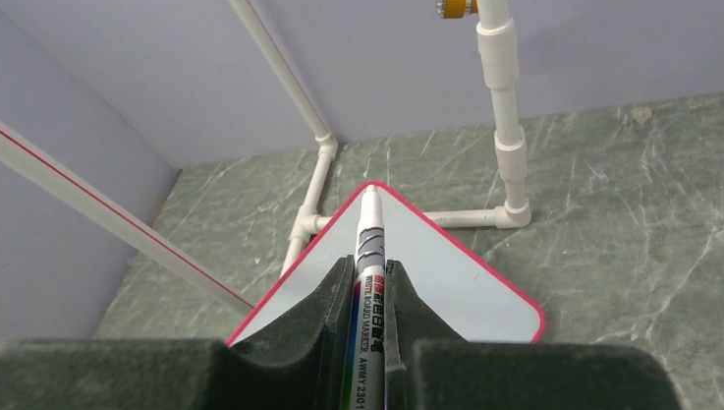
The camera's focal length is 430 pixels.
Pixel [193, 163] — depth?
Roughly 105.0 centimeters.
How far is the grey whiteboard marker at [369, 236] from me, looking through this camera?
14.6 centimeters or so.
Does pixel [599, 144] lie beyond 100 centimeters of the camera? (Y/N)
N
